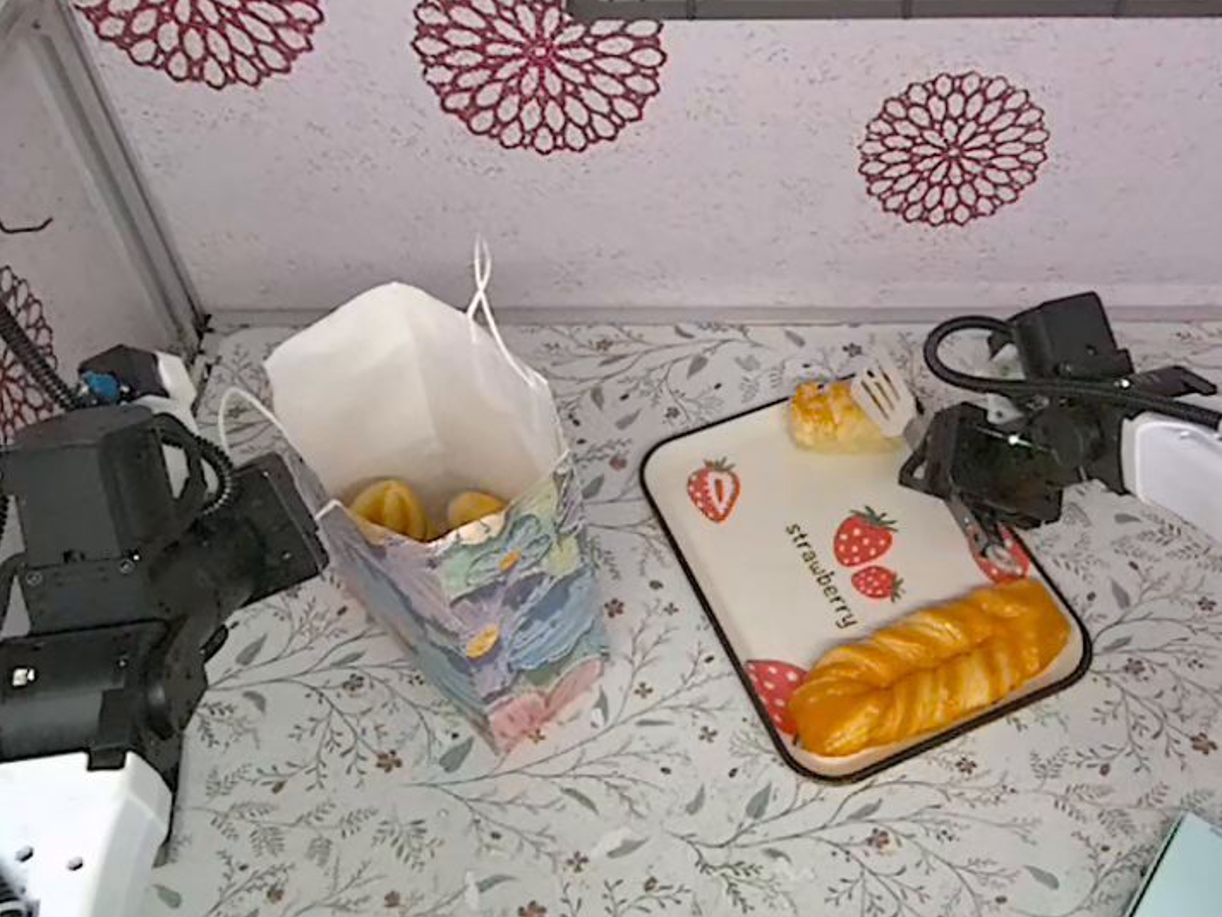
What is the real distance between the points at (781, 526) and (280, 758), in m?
0.43
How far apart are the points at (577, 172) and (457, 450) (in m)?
0.30
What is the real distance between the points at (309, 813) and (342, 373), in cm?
31.9
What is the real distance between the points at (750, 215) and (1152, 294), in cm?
41.9
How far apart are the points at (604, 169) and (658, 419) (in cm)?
23.3
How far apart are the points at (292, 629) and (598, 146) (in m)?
0.49
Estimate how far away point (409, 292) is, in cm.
88.5
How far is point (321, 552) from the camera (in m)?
0.67
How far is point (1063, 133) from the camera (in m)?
1.14
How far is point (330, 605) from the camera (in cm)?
104.0
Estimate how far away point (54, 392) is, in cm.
61.4
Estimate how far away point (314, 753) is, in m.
0.95
